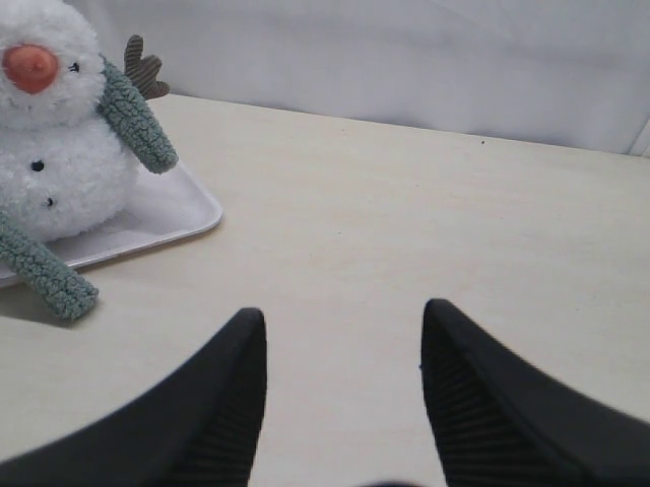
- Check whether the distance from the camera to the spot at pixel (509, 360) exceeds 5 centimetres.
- yes
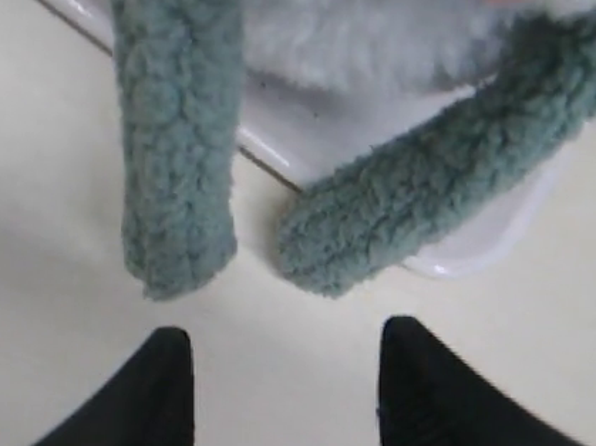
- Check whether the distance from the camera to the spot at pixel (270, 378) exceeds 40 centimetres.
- no
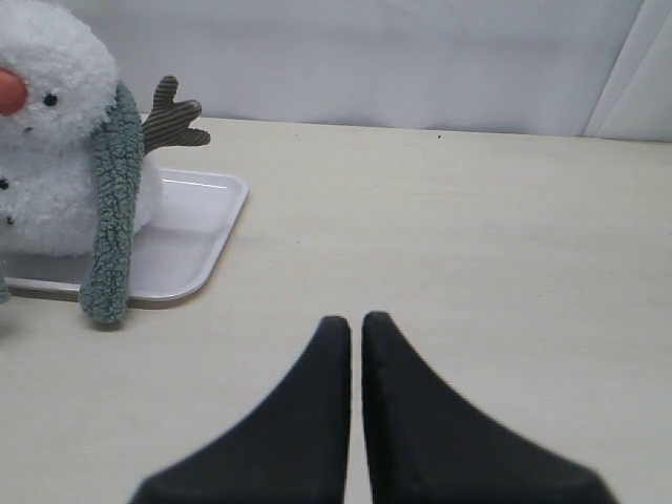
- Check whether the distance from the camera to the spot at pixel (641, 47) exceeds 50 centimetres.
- yes
